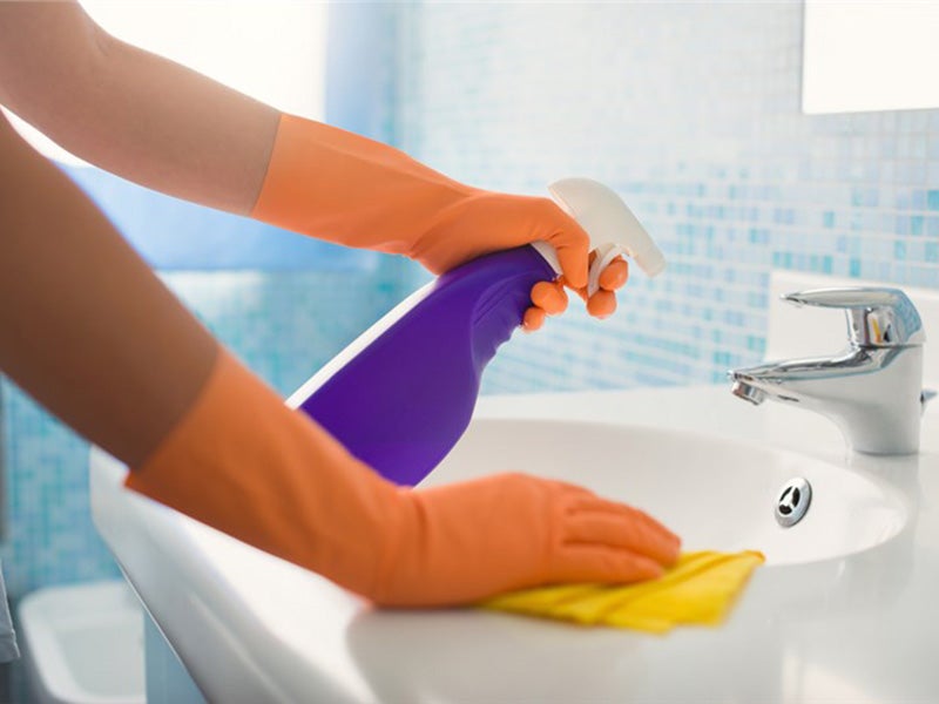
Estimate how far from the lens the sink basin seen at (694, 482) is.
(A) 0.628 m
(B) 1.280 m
B
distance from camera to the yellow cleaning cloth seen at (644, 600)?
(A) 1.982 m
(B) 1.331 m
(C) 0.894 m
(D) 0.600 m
C
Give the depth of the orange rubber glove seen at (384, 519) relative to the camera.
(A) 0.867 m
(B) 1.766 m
A
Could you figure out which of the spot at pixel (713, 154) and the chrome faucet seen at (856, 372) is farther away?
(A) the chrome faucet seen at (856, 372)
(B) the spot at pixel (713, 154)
B
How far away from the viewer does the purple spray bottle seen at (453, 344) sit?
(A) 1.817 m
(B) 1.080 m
B
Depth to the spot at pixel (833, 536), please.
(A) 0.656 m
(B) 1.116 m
B
